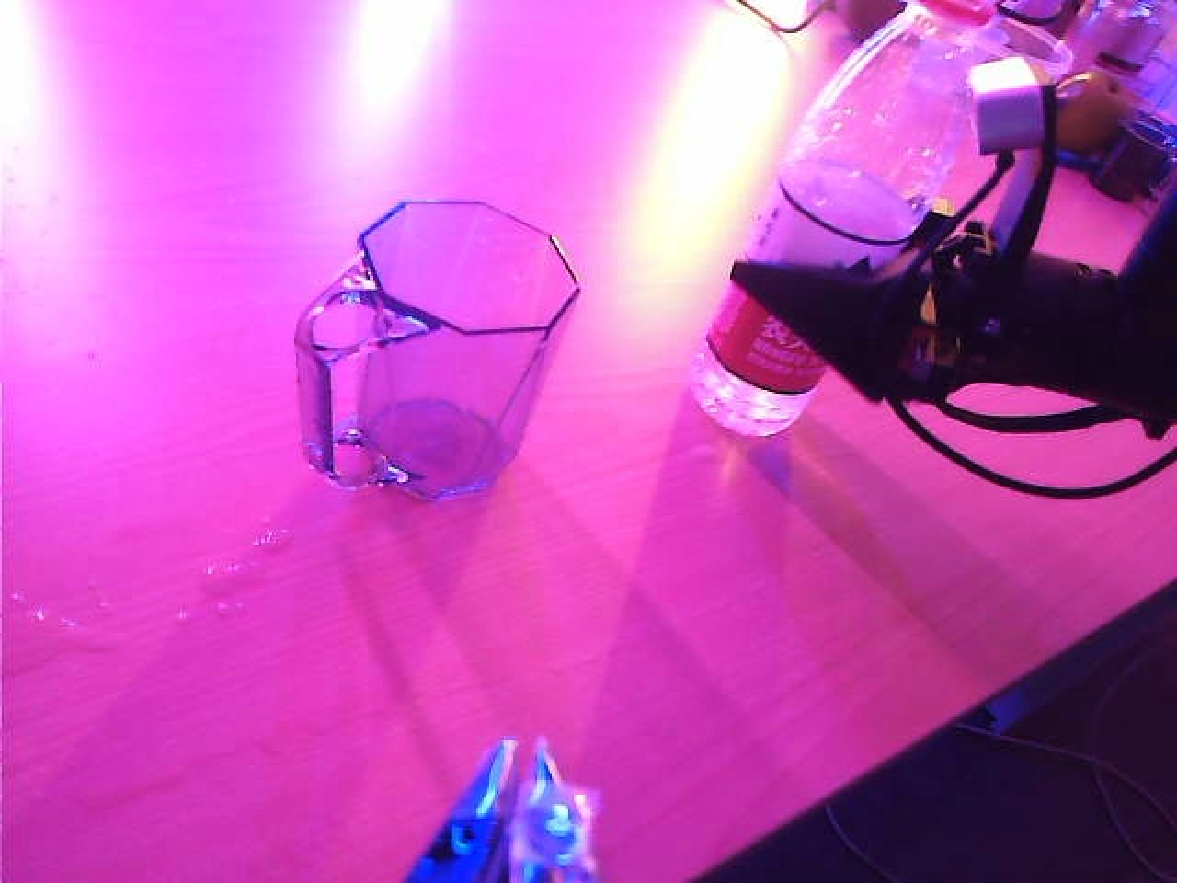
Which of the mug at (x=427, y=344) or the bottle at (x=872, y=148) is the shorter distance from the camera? mug
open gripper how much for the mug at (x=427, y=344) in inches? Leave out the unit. 3.5
